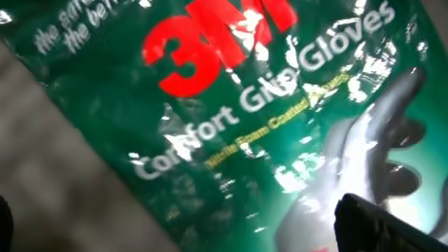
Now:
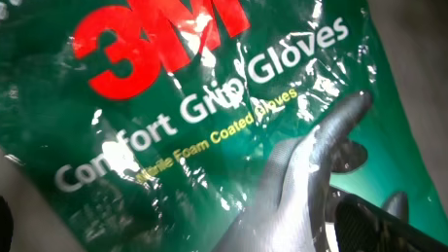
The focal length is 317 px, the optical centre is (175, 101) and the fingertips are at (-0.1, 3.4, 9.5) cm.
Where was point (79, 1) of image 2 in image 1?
[145, 16]
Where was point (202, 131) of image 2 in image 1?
[261, 119]
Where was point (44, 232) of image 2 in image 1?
[128, 216]
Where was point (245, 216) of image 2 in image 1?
[307, 193]
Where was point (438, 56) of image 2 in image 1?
out of view
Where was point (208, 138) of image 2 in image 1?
[267, 124]
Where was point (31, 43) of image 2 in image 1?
[109, 55]
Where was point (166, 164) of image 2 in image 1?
[231, 150]
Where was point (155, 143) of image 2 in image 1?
[219, 132]
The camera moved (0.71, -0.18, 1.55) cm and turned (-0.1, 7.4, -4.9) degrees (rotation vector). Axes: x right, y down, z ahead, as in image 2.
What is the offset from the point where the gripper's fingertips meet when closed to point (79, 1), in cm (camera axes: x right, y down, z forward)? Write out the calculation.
In image 1: (145, 16)
Lens distortion: small
With the camera's turn undone = (145, 16) rotated by (0.1, -7.4, 4.9) degrees = (111, 10)
Disparity in x = 111 − 79 = 32 px
Pixels from centre = 111 − 175 = -64 px
Depth = (focal length × move right − pixels from centre × move ahead) ÷ disparity = (317 × 0.71 − (-64) × 1.55) ÷ 32 = (225.07 − (-99.2)) ÷ 32 = 324.27 ÷ 32 = 10.1 cm
Right of the camera = (x − centre x) × depth ÷ focal length = (79 − 175) × 10.1 ÷ 317 = -3.1 cm
Down from the camera = (y − centre y) × depth ÷ focal length = (1 − 101) × 10.1 ÷ 317 = -3.2 cm
From the fingertips = (right, down, depth) − fingertips = (-3.1, -3.2, 10.1) − (-0.1, 3.4, 9.5) = (-3.0, -6.6, 0.6) cm
If I closed now, would that point be between the fingertips? no
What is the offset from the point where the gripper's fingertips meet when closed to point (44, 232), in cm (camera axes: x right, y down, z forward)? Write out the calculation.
In image 1: (128, 216)
Lens distortion: small
With the camera's turn undone = (128, 216) rotated by (0.1, -7.4, 4.9) degrees = (75, 212)
Disparity in x = 75 − 44 = 31 px
Pixels from centre = 75 − 175 = -100 px
Depth = (focal length × move right − pixels from centre × move ahead) ÷ disparity = (317 × 0.71 − (-100) × 1.55) ÷ 31 = (225.07 − (-155)) ÷ 31 = 380.07 ÷ 31 = 12.3 cm
Right of the camera = (x − centre x) × depth ÷ focal length = (44 − 175) × 12.3 ÷ 317 = -5.1 cm
Down from the camera = (y − centre y) × depth ÷ focal length = (232 − 101) × 12.3 ÷ 317 = 5.1 cm
From the fingertips = (right, down, depth) − fingertips = (-5.1, 5.1, 12.3) − (-0.1, 3.4, 9.5) = (-5.0, 1.7, 2.8) cm
If I closed now, would that point be between the fingertips? no
